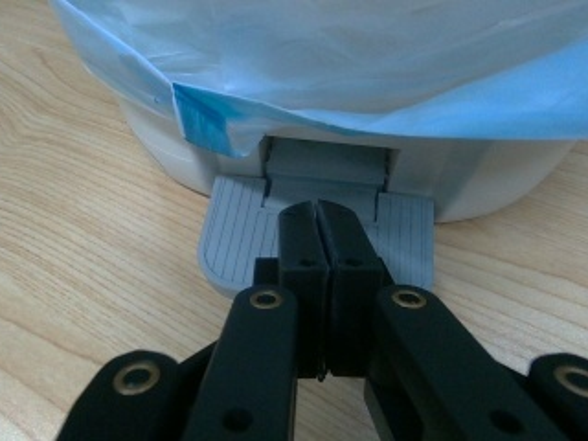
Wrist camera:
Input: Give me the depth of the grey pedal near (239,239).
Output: 11.5 cm
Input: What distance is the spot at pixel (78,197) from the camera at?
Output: 14.1 cm
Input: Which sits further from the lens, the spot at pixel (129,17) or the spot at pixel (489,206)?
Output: The spot at pixel (489,206)
